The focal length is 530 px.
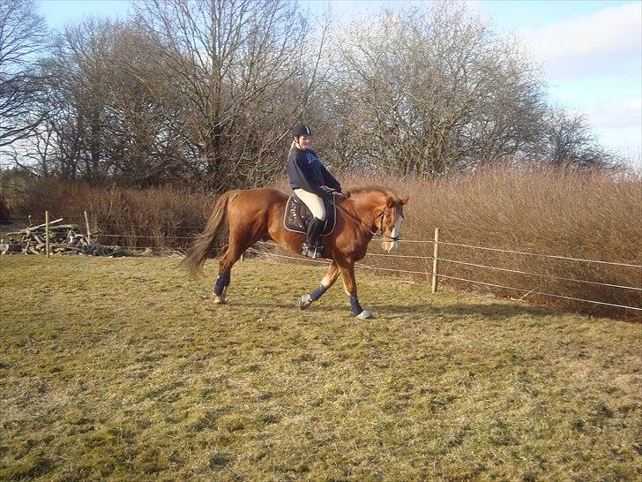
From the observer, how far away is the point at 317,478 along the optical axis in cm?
332

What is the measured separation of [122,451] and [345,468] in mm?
1528

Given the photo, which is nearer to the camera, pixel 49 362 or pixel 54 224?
pixel 49 362

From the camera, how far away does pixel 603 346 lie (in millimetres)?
6574

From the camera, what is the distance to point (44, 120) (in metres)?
25.7

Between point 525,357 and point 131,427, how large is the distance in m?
4.20

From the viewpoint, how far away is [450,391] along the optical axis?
4844 mm

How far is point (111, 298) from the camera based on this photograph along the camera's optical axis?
8680 millimetres

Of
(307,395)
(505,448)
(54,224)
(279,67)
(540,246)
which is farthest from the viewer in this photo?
(279,67)

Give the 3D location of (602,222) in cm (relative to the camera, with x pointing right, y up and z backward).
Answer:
(444, 28, -838)

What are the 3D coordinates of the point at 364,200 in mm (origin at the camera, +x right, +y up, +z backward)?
(611, 561, -7445)

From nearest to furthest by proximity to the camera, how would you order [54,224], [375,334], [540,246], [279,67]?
1. [375,334]
2. [540,246]
3. [54,224]
4. [279,67]

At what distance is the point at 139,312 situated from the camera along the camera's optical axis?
25.4 feet

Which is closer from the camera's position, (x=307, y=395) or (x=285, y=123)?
(x=307, y=395)

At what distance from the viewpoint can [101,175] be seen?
24.3m

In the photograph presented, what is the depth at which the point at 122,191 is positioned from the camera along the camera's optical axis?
19.2m

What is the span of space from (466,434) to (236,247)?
4.79m

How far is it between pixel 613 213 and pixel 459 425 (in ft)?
18.5

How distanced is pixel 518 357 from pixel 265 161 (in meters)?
17.9

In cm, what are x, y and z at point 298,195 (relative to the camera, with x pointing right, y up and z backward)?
(-32, 64, -746)

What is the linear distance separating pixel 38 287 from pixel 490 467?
877 centimetres

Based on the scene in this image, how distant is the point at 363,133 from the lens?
71.4 feet
